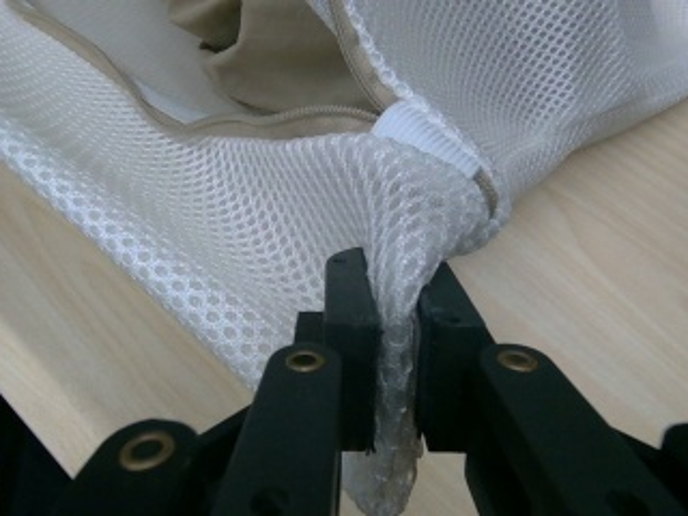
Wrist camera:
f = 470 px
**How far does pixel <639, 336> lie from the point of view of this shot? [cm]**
I'd say 22.8 centimeters.

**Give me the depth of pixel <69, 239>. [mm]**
Depth: 235 millimeters.

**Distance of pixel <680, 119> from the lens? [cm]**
Around 27.2 centimeters.

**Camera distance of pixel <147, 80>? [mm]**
257 millimeters from the camera.

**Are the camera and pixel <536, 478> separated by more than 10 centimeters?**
no

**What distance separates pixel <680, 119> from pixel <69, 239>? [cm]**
Somewhere around 34.5 centimeters.

